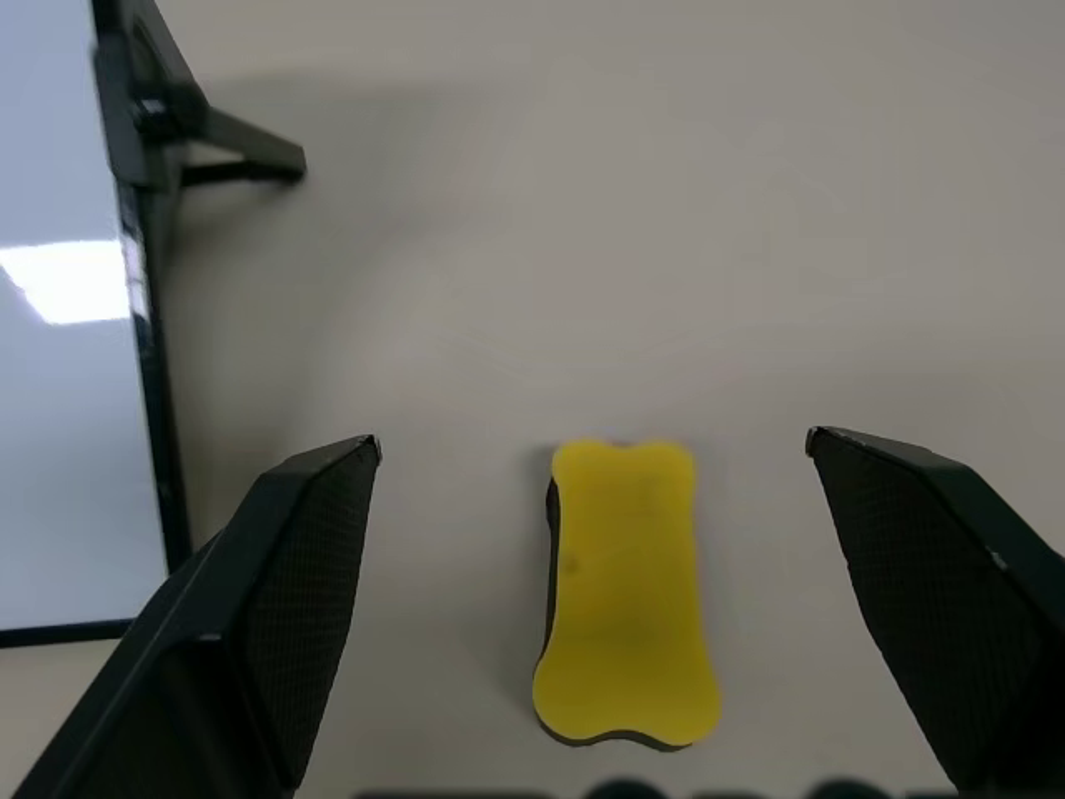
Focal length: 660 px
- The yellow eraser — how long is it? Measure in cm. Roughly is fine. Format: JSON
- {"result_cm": 7}
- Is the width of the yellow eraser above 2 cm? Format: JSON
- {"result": true}
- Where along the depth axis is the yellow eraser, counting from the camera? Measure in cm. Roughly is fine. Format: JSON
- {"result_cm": 15}
